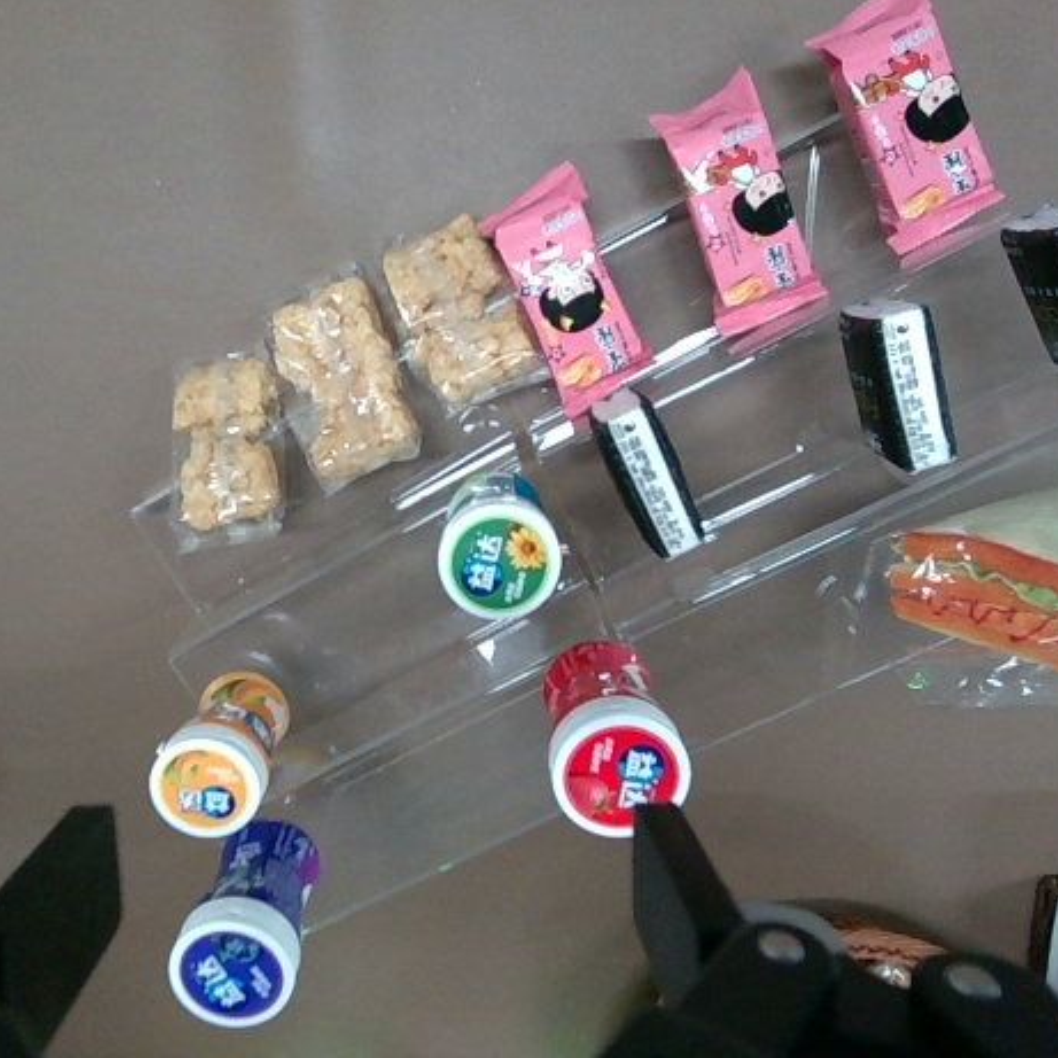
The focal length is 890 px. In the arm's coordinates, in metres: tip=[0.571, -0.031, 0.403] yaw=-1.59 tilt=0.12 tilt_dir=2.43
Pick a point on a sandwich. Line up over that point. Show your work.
Sandwich: at (1049, 577)
Where the gripper would land: (464, 494)
Error right in the picture: about 0.228 m
Error up in the picture: about -0.020 m
Picture right, in the arm's axes = (cos(yaw), sin(yaw)) = (cos(-1.59), sin(-1.59)) = (-0.019, -1.000)
Picture up, in the arm's axes = (-sin(yaw), cos(yaw)) = (1.000, -0.019)
Move = error right * picture right + error up * picture up = 0.228 * (-0.019, -1.000) + (-0.020) * (1.000, -0.019) = (-0.024, -0.228) m
Goal = tip + move = (0.571, -0.031) + (-0.024, -0.228) = (0.547, -0.259) m
Distance to move = sqrt((-0.024)^2 + (-0.228)^2) = 0.229 m
Lined up already (within 0.02 m)? 0.229 >= 0.02, so no
